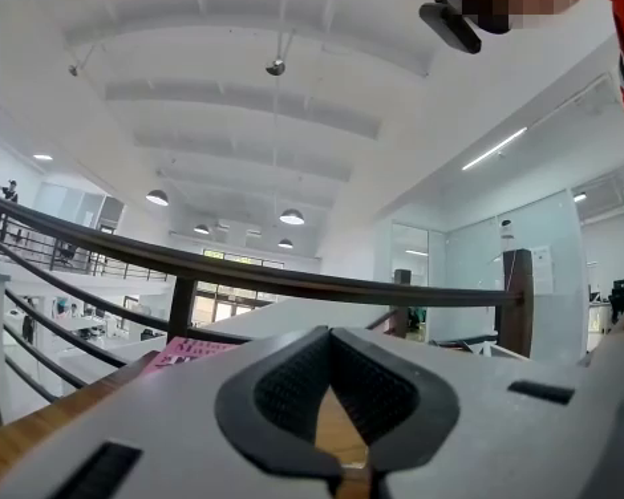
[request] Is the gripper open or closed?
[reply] The gripper looks closed, with the tips of its two black fingers meeting.
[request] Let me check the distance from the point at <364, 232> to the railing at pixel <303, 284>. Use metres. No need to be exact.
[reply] The distance is about 3.4 m.
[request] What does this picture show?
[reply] It shows a wide-angle view from a gripper on an upper level of a bright white indoor space, looking past a dark railing toward a curved ceiling with hanging lamps.
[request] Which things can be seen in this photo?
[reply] In view are a dark railing with posts, hanging dome lamps, a strip light, glass panels, windows, a pink printed item, a wooden surface and black gripper fingers.
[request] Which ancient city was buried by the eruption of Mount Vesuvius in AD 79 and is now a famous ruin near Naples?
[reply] Pompeii
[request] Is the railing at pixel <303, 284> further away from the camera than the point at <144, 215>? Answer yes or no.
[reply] no
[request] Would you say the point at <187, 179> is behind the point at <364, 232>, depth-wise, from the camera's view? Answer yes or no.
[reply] yes
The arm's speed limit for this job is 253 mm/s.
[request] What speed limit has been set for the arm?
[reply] The arm's speed limit is 253 mm/s.
